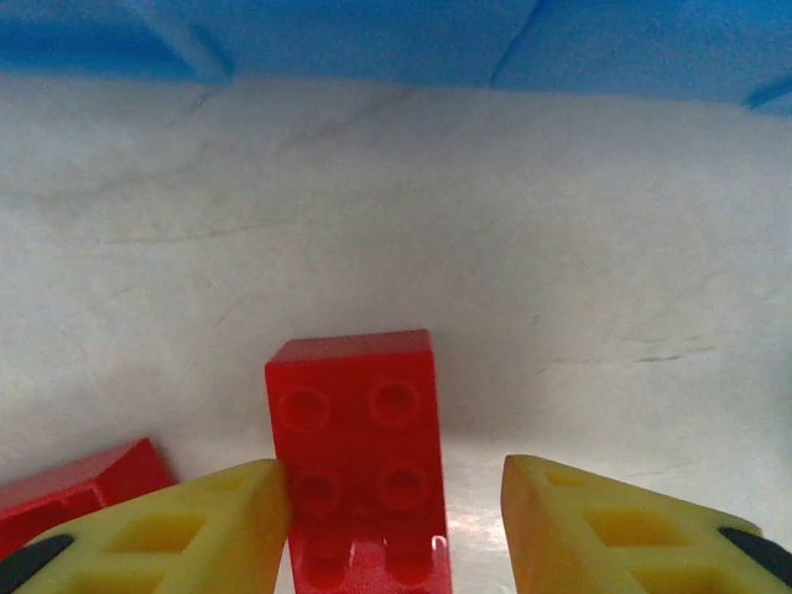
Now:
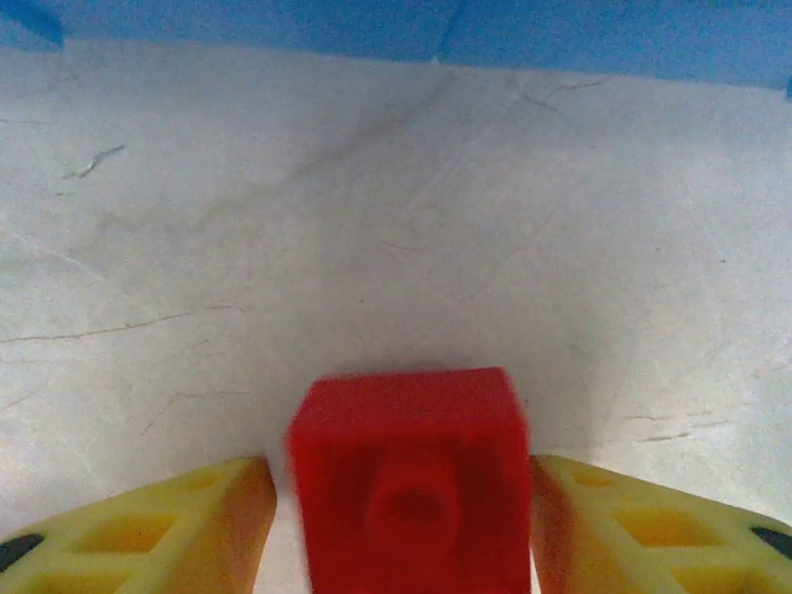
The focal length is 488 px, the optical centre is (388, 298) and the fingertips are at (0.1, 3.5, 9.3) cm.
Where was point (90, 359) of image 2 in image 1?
[181, 260]
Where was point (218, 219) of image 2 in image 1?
[290, 151]
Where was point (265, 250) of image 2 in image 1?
[324, 177]
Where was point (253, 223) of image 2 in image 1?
[317, 154]
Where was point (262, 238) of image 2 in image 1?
[323, 165]
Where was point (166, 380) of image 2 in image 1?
[238, 281]
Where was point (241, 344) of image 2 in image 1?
[301, 254]
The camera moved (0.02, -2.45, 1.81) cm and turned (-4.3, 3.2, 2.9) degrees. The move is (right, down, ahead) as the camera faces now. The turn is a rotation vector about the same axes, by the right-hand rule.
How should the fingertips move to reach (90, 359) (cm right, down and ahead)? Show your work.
In image 1: (181, 260)
Lens distortion: small
Without the rotation = (181, 260) rotated by (4.3, -3.2, -2.9) degrees = (144, 233)
Parallax in y = 233 − 359 = -126 px
Pixels from centre = 233 − 298 = -65 px
Depth = (focal length × move down − pixels from centre × move ahead) / parallax = (488 × (-2.45) − (-65) × 1.81) / (-126) = (-1195.6 − (-117.65)) / (-126) = -1077.95 / (-126) = 8.6 cm
Right of the camera = (x − centre x) × depth / focal length = (90 − 388) × 8.6 / 488 = -5.3 cm
Down from the camera = (y − centre y) × depth / focal length = (359 − 298) × 8.6 / 488 = 1.1 cm
From the fingertips = (right, down, depth) − fingertips = (-5.3, 1.1, 8.6) − (0.1, 3.5, 9.3) = (-5.4, -2.4, -0.7) cm
Would the fingertips close on that exact spot? no
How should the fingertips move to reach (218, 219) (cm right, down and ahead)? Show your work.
In image 1: (290, 151)
Lens distortion: small
Without the rotation = (290, 151) rotated by (4.3, -3.2, -2.9) degrees = (250, 114)
Parallax in y = 114 − 219 = -105 px
Pixels from centre = 114 − 298 = -184 px
Depth = (focal length × move down − pixels from centre × move ahead) / parallax = (488 × (-2.45) − (-184) × 1.81) / (-105) = (-1195.6 − (-333.04)) / (-105) = -862.56 / (-105) = 8.2 cm
Right of the camera = (x − centre x) × depth / focal length = (218 − 388) × 8.2 / 488 = -2.9 cm
Down from the camera = (y − centre y) × depth / focal length = (219 − 298) × 8.2 / 488 = -1.3 cm
From the fingertips = (right, down, depth) − fingertips = (-2.9, -1.3, 8.2) − (0.1, 3.5, 9.3) = (-3.0, -4.8, -1.1) cm
Would the fingertips close on that exact spot? no
